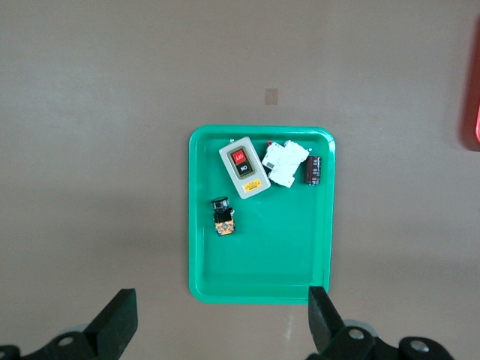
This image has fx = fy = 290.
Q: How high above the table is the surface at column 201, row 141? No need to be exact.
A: 16 millimetres
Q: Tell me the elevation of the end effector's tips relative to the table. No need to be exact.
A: 393 millimetres
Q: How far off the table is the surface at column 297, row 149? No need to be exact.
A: 35 millimetres
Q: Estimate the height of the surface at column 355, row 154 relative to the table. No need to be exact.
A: 0 millimetres
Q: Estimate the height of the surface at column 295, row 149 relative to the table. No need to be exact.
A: 35 millimetres
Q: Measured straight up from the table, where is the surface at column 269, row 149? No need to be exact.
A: 35 millimetres
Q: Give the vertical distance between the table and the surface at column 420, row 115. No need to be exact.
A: 0 millimetres
